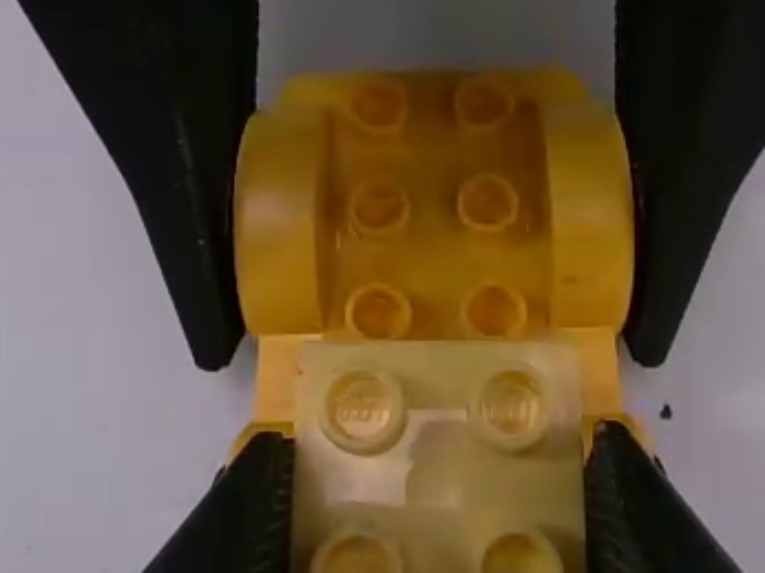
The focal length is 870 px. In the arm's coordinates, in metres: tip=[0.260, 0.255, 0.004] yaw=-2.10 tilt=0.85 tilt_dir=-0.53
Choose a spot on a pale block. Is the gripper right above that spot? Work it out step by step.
Pale block: pixel (438, 507)
Going straight down, the gripper lands at: (435, 480)
Error right in the picture ≈ 0.000 m
Error up in the picture ≈ -0.004 m
Picture right, in the arm's axes = (cos(yaw), sin(yaw)) = (cos(-2.10), sin(-2.10)) = (-0.505, -0.863)
Picture up, in the arm's axes = (-sin(yaw), cos(yaw)) = (0.863, -0.505)
Move = error right × picture right + error up × picture up = 0.000 × (-0.505, -0.863) + (-0.004) × (0.863, -0.505) = (-0.003, 0.002) m
Goal = tip + move = (0.260, 0.255) + (-0.003, 0.002) = (0.257, 0.257) m
Distance to move = √((-0.003)² + 0.002²) = 0.004 m
Lined up (within 0.02 m)? 0.004 < 0.02, so yes
